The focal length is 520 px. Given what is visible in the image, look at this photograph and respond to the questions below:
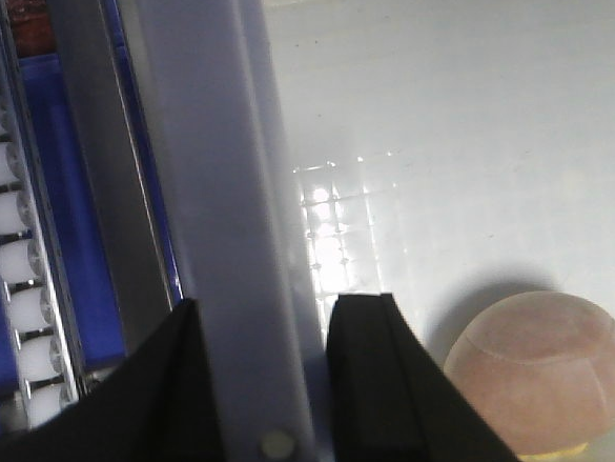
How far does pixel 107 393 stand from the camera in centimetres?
7.8

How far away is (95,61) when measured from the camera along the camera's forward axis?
335mm

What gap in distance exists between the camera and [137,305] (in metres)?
0.341

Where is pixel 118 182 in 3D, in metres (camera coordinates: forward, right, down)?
(0.341, -0.128, -0.033)

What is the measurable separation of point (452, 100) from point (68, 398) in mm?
304

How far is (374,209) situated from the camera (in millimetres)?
292

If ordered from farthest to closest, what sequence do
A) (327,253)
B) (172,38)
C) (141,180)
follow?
1. (141,180)
2. (327,253)
3. (172,38)

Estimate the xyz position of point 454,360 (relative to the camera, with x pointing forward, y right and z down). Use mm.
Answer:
(248, 69, 60)

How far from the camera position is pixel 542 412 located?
0.213 m

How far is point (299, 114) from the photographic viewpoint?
0.266m

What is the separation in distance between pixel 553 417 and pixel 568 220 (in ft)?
0.422

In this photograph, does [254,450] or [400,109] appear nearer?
[254,450]

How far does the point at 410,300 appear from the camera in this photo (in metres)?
0.281

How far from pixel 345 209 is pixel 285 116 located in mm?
63

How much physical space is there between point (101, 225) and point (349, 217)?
0.165 m

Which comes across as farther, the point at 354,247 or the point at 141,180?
the point at 141,180

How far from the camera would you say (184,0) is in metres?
0.067

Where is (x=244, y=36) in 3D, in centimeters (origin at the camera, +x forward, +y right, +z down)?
(7.1, -0.9, -2.7)

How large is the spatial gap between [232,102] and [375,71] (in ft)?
0.753

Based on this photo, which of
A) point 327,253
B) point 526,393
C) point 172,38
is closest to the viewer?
point 172,38

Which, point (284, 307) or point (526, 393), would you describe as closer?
point (284, 307)

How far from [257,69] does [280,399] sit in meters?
0.047

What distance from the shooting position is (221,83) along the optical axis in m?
0.070
